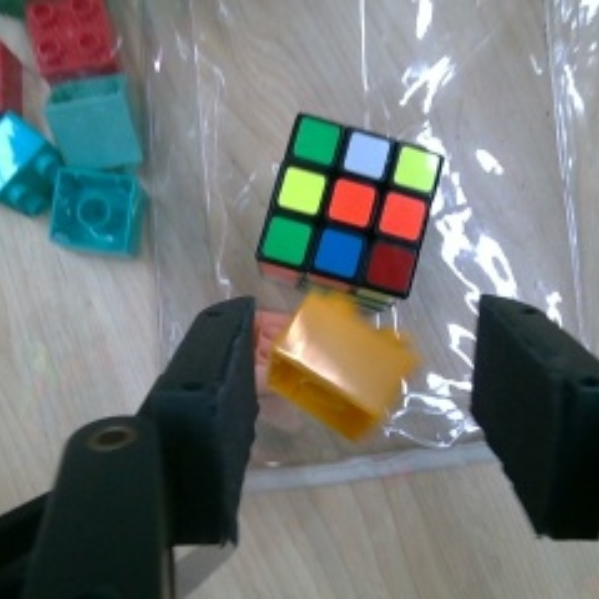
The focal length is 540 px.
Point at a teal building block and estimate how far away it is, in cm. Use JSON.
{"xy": [98, 198], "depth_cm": 22.1}
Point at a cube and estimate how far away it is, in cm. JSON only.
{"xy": [343, 238], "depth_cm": 19.3}
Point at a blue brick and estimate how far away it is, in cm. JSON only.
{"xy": [8, 168], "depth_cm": 20.8}
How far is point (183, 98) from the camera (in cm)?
25.0
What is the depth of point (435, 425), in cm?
25.0
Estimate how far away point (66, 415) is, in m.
0.23
